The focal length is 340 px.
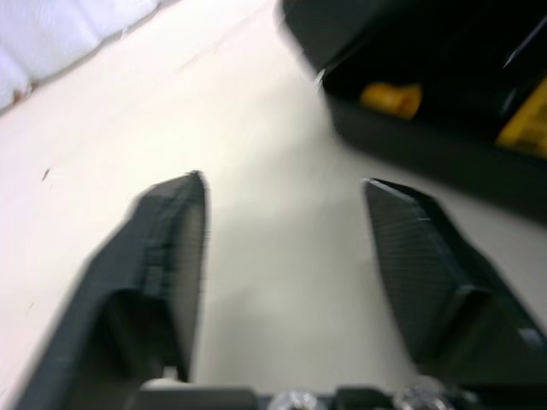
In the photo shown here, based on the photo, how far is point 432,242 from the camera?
0.064 m

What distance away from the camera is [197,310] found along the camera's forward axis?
0.080m

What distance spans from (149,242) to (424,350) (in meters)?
0.059

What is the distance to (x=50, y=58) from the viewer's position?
31.3 centimetres

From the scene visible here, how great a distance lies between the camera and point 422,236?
0.067 m

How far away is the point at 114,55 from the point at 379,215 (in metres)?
0.330

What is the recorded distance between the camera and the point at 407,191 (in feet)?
0.260

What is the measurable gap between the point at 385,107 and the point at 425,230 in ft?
0.214

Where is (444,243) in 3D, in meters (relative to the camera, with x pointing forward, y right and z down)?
(0.063, 0.032, 0.007)

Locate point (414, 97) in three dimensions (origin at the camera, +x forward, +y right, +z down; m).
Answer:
(0.117, 0.049, -0.038)

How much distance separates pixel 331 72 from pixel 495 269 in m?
0.084

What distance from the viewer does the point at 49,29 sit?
30.7cm

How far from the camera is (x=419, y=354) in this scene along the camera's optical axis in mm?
70

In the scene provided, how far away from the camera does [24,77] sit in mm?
307

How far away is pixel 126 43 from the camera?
0.334m

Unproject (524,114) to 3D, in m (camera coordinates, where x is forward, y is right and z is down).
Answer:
(0.103, 0.077, -0.028)
